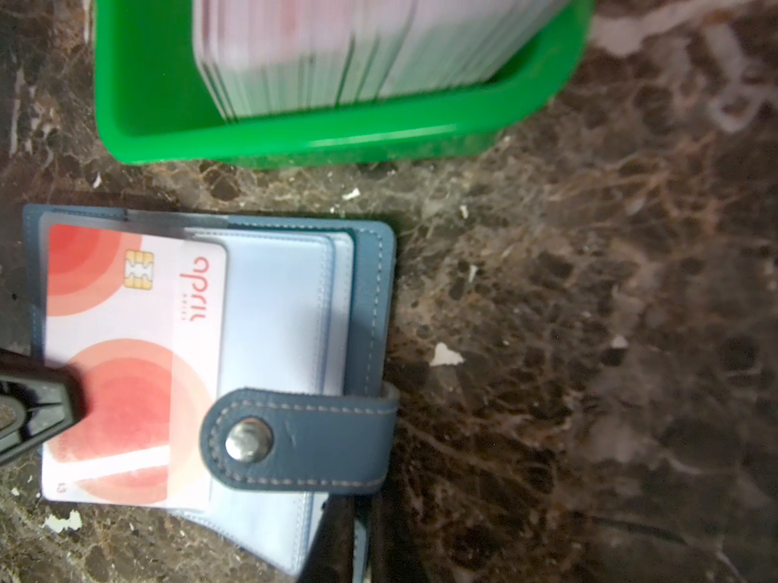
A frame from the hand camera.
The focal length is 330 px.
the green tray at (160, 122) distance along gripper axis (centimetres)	2.4
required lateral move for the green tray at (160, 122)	left
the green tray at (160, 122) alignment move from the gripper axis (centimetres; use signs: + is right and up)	(-4.8, 8.8)
